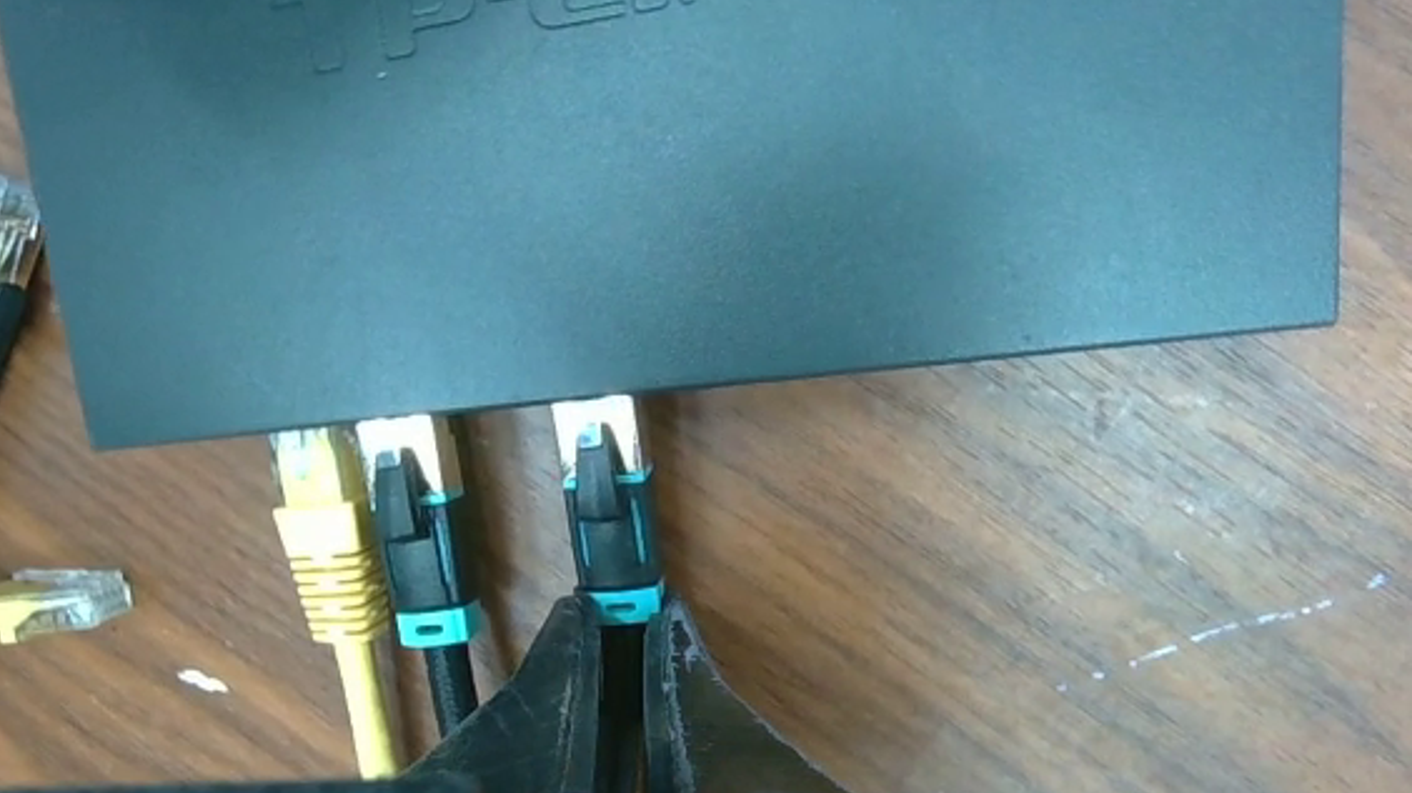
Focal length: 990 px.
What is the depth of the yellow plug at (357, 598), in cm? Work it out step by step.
True size ≈ 1.3 cm
Endpoints: (303, 610), (387, 593)
Apparent size = √((387 − 303)² + (610 − 593)²) = 86 px
Distance = focal length × true size / apparent size = 990 × 1.3 / 86 = 15.0 cm
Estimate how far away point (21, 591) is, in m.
0.16
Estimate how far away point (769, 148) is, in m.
0.11
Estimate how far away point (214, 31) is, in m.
0.12
